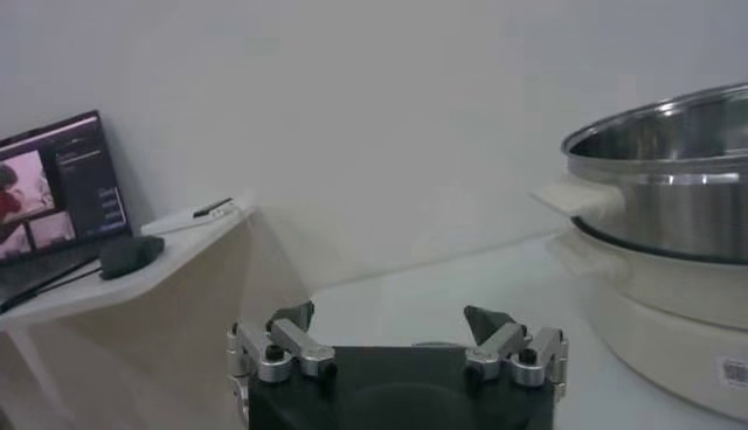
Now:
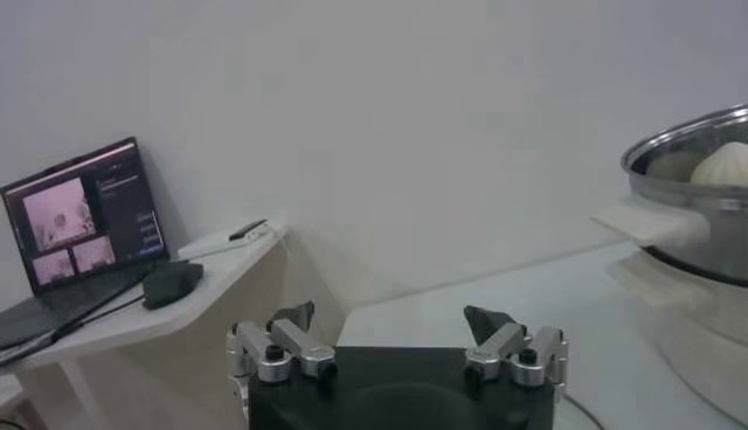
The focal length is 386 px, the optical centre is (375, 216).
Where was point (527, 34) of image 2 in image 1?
[490, 25]
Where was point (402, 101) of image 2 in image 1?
[369, 85]
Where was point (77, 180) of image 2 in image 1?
[35, 153]
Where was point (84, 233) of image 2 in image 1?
[42, 207]
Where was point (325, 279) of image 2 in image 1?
[290, 260]
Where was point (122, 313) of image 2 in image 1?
[77, 284]
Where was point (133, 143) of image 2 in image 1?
[96, 116]
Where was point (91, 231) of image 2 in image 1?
[50, 206]
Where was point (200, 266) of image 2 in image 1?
[161, 240]
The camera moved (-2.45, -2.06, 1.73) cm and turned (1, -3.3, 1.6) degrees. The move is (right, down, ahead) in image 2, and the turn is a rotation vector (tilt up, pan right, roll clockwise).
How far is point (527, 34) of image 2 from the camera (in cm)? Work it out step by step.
Match in image 1: (490, 25)
Lens distortion: small
Without the rotation = (490, 25) rotated by (-1, 3.3, -1.6) degrees = (508, 26)
Disparity in x = 508 - 527 = -19 px
Pixels from centre = 508 - 375 = 133 px
Depth = (focal length · move right - pixels from centre · move ahead) / disparity = (386 · (-2.45) - 133 · 1.73) / (-19) = (-945.7 - 230.09) / (-19) = -1175.79 / (-19) = 61.9 cm
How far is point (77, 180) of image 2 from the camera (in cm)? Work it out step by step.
Match in image 1: (35, 153)
Lens distortion: small
Without the rotation = (35, 153) rotated by (-1, 3.3, -1.6) degrees = (72, 171)
Disparity in y = 171 - 180 = -9 px, too small to triangulate
Depth ≈ 78.9 cm
